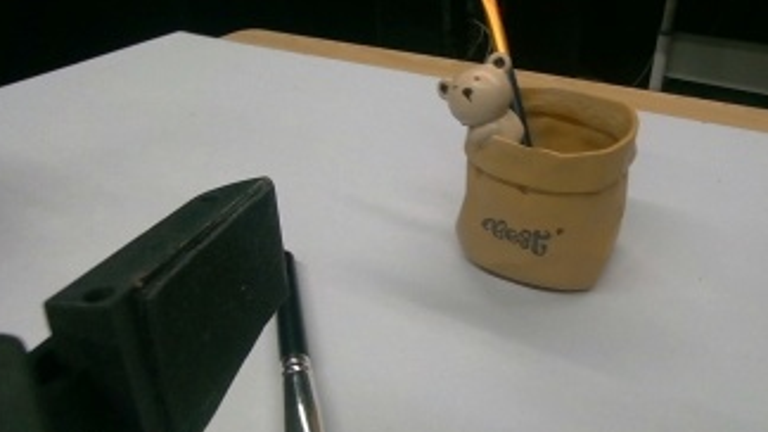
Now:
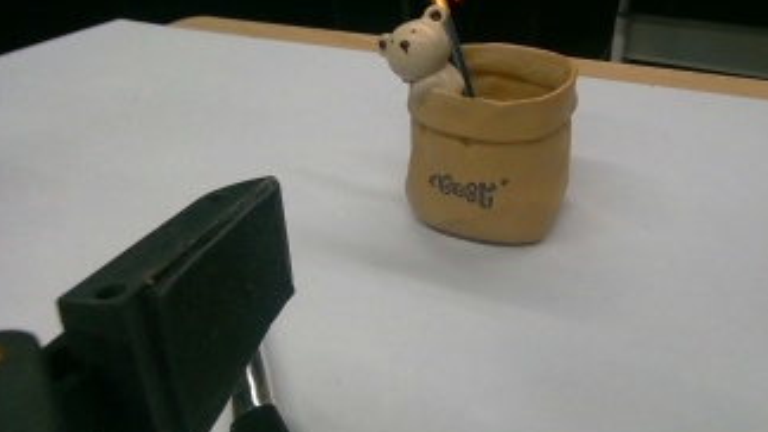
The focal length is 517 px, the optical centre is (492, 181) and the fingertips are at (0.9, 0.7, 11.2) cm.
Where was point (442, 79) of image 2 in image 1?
[502, 126]
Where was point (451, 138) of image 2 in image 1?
[508, 185]
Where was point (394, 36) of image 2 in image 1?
[457, 82]
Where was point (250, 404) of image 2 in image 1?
out of view
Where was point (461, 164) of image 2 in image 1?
[516, 211]
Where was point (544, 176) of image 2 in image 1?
[598, 228]
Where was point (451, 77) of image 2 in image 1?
[511, 124]
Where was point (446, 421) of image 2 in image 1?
out of view
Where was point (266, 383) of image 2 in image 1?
[319, 430]
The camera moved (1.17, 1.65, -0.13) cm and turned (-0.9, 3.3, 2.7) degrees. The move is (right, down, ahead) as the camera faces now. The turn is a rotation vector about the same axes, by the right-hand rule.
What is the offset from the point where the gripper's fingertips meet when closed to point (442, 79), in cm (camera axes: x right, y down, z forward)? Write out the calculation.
In image 1: (502, 126)
Lens distortion: small
Without the rotation = (502, 126) rotated by (0.9, -3.3, -2.7) degrees = (469, 118)
Parallax in y = 118 - 79 = 39 px
Pixels from centre = 118 - 181 = -63 px
Depth = (focal length * move down - pixels from centre * move ahead) / parallax = (517 * 1.65 - (-63) * (-0.13)) / 39 = (853.05 - 8.19) / 39 = 844.86 / 39 = 21.7 cm
Right of the camera = (x - centre x) * depth / focal length = (442 - 492) * 21.7 / 517 = -2.1 cm
Down from the camera = (y - centre y) * depth / focal length = (79 - 181) * 21.7 / 517 = -4.3 cm
From the fingertips = (right, down, depth) - fingertips = (-2.1, -4.3, 21.7) - (0.9, 0.7, 11.2) = (-3.0, -5.0, 10.5) cm
Between the fingers? no
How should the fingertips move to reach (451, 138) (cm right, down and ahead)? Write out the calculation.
In image 1: (508, 185)
Lens distortion: small
Without the rotation = (508, 185) rotated by (0.9, -3.3, -2.7) degrees = (478, 177)
Parallax in y = 177 - 138 = 39 px
Pixels from centre = 177 - 181 = -4 px
Depth = (focal length * move down - pixels from centre * move ahead) / parallax = (517 * 1.65 - (-4) * (-0.13)) / 39 = (853.05 - 0.52) / 39 = 852.53 / 39 = 21.9 cm
Right of the camera = (x - centre x) * depth / focal length = (451 - 492) * 21.9 / 517 = -1.7 cm
Down from the camera = (y - centre y) * depth / focal length = (138 - 181) * 21.9 / 517 = -1.8 cm
From the fingertips = (right, down, depth) - fingertips = (-1.7, -1.8, 21.9) - (0.9, 0.7, 11.2) = (-2.6, -2.5, 10.7) cm
Between the fingers? no
